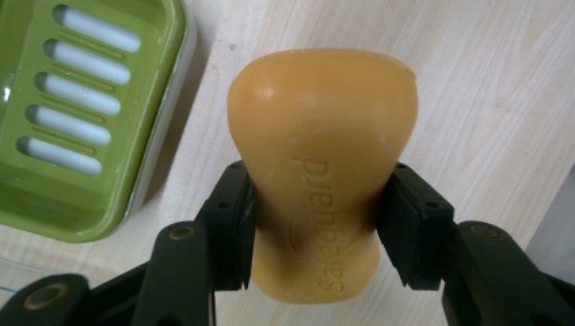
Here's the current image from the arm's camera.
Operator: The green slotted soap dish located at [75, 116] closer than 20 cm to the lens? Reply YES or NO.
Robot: YES.
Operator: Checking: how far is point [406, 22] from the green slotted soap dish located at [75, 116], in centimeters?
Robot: 19.0
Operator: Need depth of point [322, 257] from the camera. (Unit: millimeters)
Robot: 90
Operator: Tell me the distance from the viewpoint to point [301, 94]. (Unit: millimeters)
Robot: 69
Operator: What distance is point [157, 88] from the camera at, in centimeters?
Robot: 13.1
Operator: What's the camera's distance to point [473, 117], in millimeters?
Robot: 182
